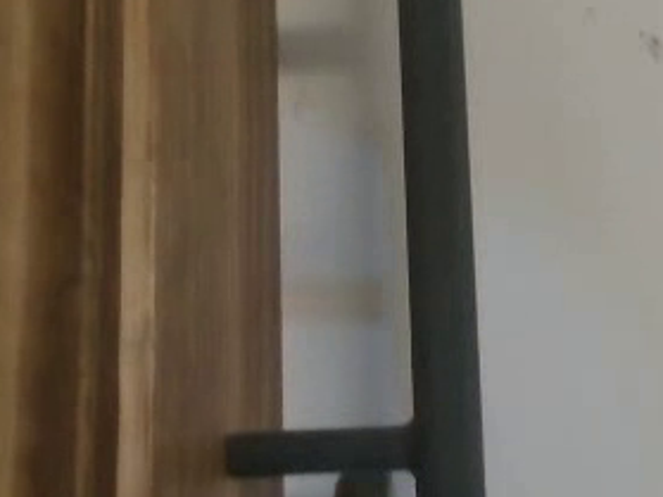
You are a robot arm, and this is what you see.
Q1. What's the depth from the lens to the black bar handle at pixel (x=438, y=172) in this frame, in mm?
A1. 314 millimeters

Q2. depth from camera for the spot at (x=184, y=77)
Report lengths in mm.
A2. 302 millimeters

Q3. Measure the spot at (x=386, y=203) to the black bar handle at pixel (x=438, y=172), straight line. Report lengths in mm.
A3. 75 millimeters

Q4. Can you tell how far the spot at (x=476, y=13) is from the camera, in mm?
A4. 397 millimeters

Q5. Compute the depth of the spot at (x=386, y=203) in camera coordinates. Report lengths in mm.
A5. 389 millimeters

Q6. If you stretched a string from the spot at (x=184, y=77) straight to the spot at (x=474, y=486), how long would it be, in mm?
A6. 105 millimeters

